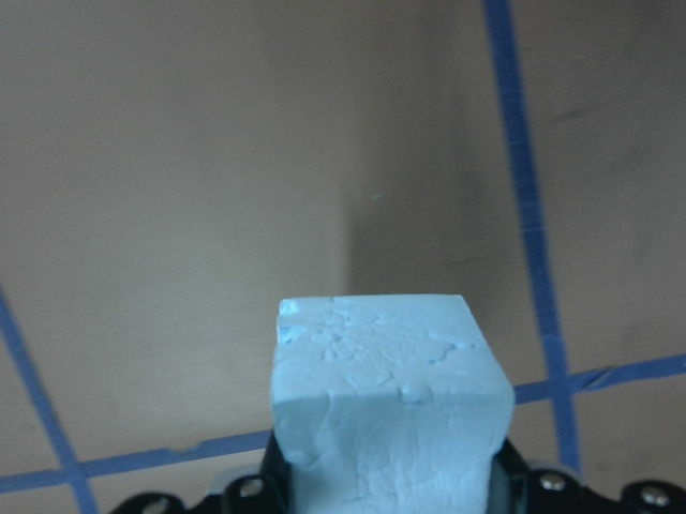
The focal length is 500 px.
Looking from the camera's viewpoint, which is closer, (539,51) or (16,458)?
(539,51)

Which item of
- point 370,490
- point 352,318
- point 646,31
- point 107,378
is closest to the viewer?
point 370,490

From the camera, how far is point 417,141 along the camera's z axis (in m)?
0.203

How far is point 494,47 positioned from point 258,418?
19.5 centimetres

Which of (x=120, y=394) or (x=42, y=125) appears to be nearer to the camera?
(x=42, y=125)

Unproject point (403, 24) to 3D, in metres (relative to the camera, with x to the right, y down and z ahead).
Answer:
(0.021, -0.089, 0.192)

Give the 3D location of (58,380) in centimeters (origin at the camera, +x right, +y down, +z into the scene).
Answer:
(-14.1, 6.2, 24.0)

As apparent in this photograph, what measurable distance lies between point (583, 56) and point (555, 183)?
50mm

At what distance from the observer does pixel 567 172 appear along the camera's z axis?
0.669ft

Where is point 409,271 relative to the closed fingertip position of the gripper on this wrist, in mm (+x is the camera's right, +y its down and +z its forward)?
(16, -52, 58)

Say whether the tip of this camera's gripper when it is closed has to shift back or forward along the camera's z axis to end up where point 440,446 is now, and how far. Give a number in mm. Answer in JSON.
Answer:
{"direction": "back", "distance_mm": 39}

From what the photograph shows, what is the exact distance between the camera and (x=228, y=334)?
0.753 feet

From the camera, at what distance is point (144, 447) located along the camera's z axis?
0.811ft

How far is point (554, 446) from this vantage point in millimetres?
237

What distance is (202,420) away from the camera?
0.242 metres

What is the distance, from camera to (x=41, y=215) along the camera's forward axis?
0.219 meters

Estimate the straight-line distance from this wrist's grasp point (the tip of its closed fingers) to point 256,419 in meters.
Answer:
0.100

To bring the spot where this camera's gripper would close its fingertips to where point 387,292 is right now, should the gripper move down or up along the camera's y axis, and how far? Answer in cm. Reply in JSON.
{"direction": "up", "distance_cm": 4.3}

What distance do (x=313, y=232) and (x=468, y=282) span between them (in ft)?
0.235

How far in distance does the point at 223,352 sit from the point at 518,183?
152 millimetres

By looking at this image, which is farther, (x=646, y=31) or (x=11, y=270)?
(x=11, y=270)

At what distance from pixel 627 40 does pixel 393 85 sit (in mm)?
91

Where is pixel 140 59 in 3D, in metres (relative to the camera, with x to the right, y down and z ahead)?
(-0.084, -0.079, 0.200)

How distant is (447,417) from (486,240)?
11.1 centimetres

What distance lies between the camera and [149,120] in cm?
20.6

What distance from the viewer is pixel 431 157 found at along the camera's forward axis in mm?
205

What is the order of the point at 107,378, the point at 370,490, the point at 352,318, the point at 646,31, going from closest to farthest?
1. the point at 370,490
2. the point at 352,318
3. the point at 646,31
4. the point at 107,378
